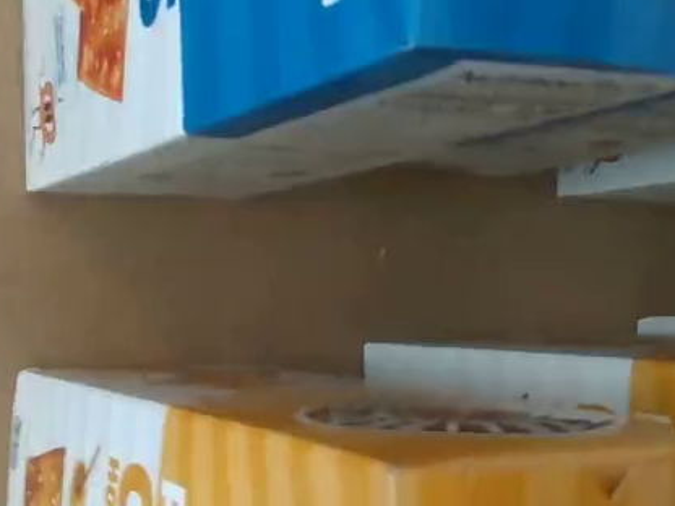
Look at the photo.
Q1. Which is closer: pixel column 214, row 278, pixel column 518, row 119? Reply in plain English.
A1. Looking at pixel column 214, row 278 and pixel column 518, row 119, the camera sits closer to pixel column 518, row 119.

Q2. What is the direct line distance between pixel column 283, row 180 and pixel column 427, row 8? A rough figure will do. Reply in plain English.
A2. The estimated distance from pixel column 427, row 8 to pixel column 283, row 180 is 164 mm.

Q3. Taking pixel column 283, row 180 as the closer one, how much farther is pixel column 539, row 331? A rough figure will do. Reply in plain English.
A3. Depth-wise, pixel column 539, row 331 exceeds pixel column 283, row 180 by 121 mm.

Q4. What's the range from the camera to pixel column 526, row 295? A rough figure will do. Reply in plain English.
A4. In this image, the depth of pixel column 526, row 295 is roughly 404 mm.

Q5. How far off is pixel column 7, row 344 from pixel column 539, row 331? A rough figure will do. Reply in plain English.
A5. Straight-line distance, pixel column 539, row 331 to pixel column 7, row 344: 213 mm.

